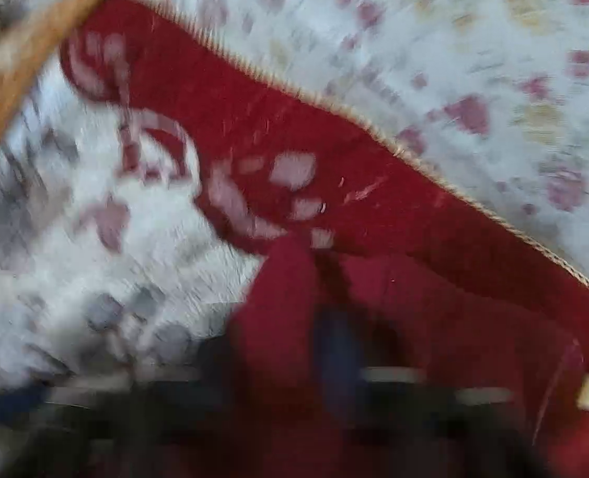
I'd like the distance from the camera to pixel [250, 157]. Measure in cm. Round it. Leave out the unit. 22
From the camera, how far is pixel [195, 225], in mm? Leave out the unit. 174
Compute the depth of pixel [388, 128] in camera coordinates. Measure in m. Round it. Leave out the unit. 0.21
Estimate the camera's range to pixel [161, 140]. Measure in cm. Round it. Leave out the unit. 25
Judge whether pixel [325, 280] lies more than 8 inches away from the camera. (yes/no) no
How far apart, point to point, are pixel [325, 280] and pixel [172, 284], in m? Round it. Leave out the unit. 0.08
